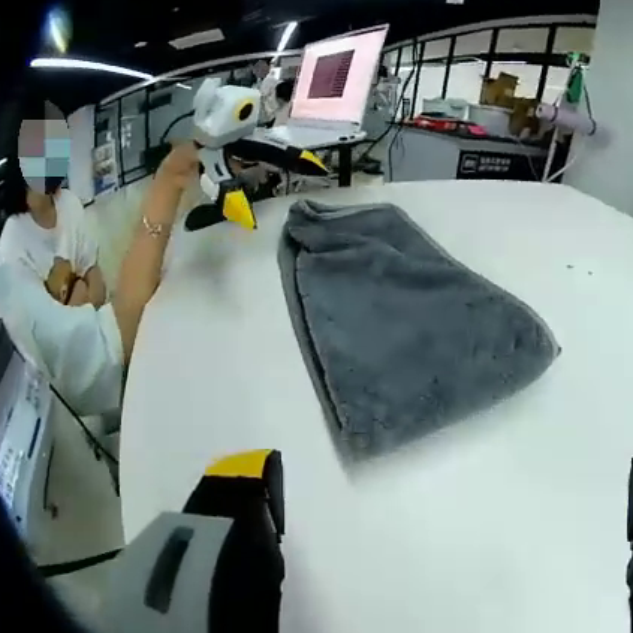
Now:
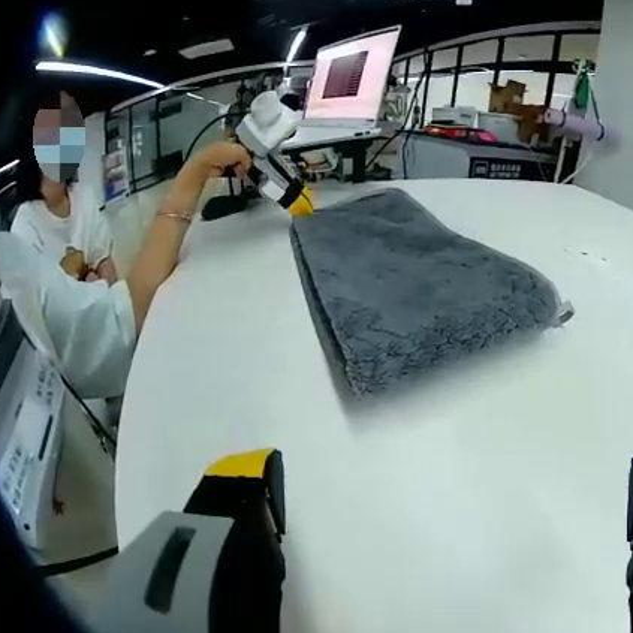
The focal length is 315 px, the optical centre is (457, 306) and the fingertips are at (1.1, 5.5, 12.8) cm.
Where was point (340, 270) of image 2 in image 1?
[335, 311]
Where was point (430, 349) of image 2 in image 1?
[426, 414]
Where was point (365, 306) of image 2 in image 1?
[360, 361]
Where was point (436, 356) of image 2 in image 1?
[432, 419]
